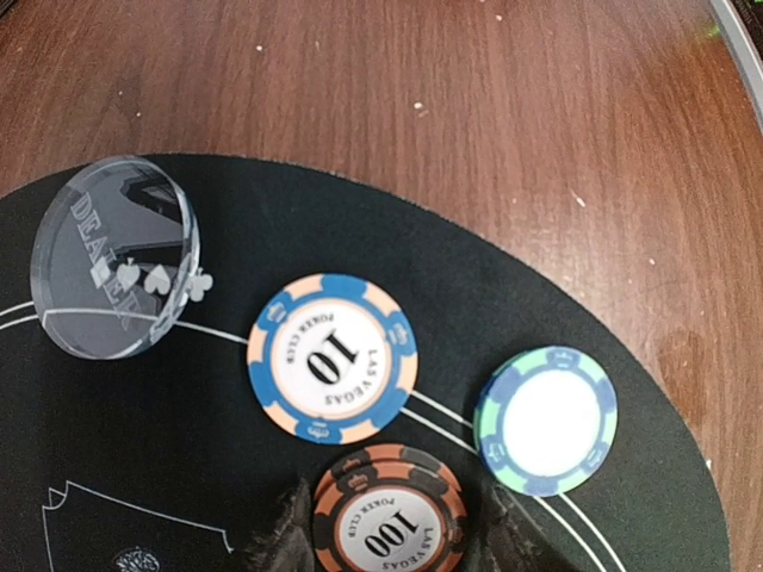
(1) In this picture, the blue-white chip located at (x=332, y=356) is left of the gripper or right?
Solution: Measured against the claw, the blue-white chip located at (x=332, y=356) lies left.
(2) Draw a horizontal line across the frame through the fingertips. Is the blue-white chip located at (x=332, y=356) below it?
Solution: No.
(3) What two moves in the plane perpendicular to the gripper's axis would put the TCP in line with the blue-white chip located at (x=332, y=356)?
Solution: Aligning the claw with the blue-white chip located at (x=332, y=356) in gripper coordinates takes 1.5 cm left and 3.7 cm up.
